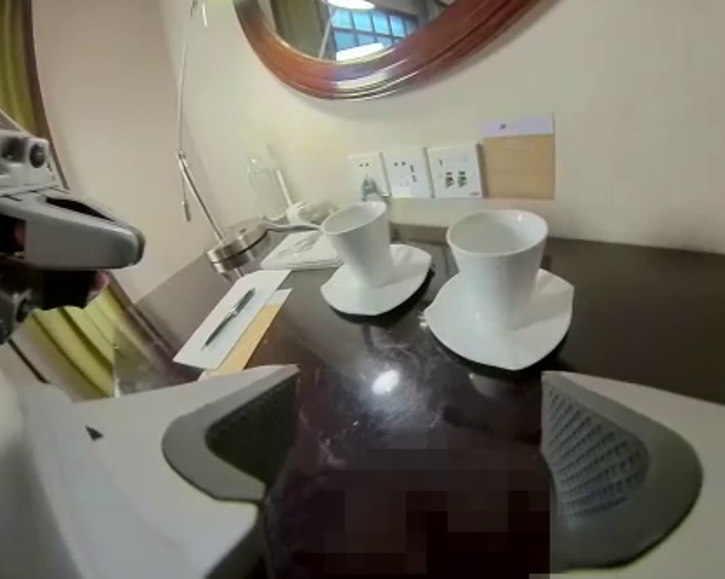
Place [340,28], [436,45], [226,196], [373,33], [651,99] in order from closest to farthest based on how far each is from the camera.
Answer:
[651,99] < [436,45] < [373,33] < [340,28] < [226,196]

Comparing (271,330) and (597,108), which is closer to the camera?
(597,108)

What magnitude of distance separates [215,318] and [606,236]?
61.5 cm

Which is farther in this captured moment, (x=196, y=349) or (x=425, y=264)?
(x=196, y=349)

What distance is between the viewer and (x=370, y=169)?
472 millimetres

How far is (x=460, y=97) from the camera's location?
0.284m

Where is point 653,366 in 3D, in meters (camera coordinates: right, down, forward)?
(0.228, 0.078, 0.134)

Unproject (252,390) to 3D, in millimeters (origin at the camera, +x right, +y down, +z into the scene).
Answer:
(-40, 37, 94)

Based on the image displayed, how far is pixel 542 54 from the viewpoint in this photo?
0.594ft

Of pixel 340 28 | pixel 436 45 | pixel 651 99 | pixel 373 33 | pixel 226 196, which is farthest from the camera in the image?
pixel 226 196

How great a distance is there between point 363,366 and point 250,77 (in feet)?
2.481

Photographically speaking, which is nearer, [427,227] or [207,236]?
[427,227]

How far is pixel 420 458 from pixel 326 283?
26.3 centimetres

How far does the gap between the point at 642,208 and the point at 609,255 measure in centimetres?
8.0

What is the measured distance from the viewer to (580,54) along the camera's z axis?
15.2cm

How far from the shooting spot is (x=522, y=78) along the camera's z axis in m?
0.215

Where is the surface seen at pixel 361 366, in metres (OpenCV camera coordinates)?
(-0.002, 0.078, 0.268)

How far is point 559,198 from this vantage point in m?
0.278

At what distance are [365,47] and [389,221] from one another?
0.328m

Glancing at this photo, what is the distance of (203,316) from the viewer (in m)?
0.456

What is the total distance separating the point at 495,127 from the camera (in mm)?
279

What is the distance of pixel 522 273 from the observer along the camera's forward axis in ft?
0.575

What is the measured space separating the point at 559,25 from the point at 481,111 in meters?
0.152
